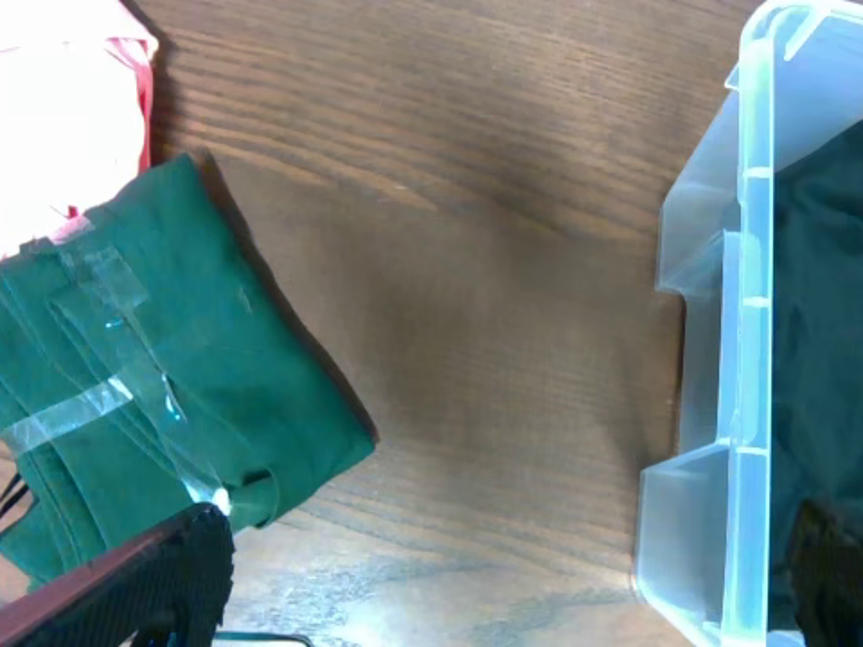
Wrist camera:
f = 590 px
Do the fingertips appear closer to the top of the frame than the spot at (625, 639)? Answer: yes
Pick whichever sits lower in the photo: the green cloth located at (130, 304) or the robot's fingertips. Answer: the robot's fingertips
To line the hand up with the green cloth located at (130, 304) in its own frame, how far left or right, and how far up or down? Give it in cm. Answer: 15.9cm to the left and 3.1cm down
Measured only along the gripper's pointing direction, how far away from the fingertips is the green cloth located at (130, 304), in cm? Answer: around 15.9cm
